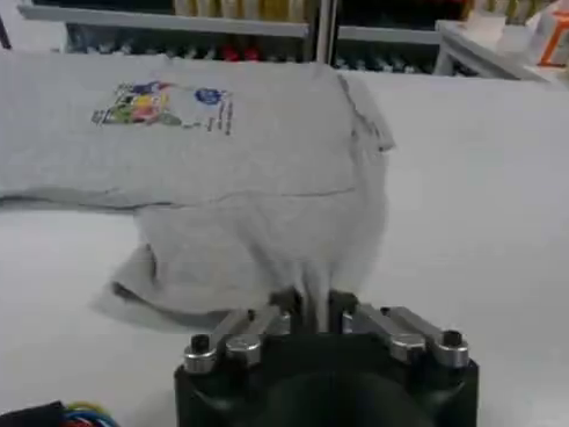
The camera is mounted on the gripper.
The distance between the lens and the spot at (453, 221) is 0.302 meters.
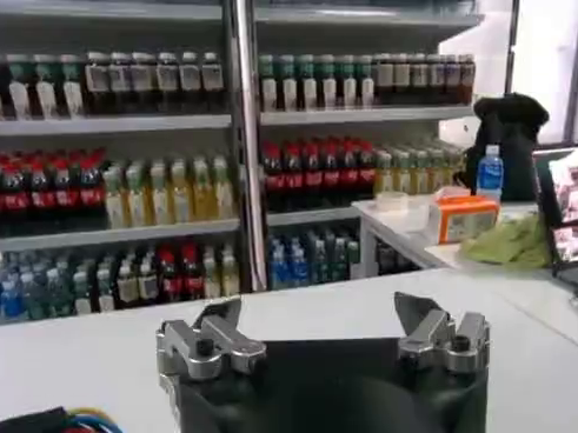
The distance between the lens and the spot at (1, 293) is 1.316 meters.
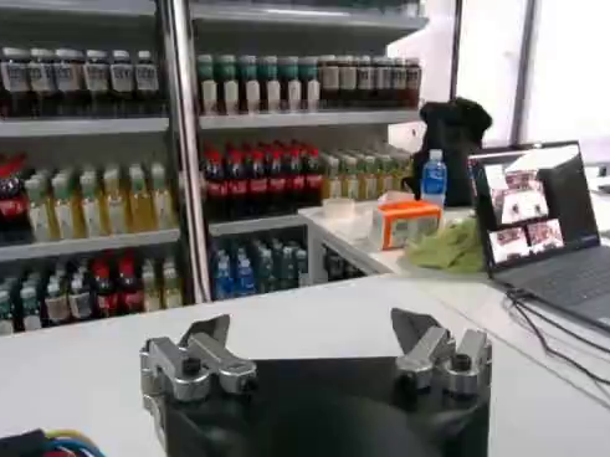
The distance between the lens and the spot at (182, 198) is 1.259 meters.
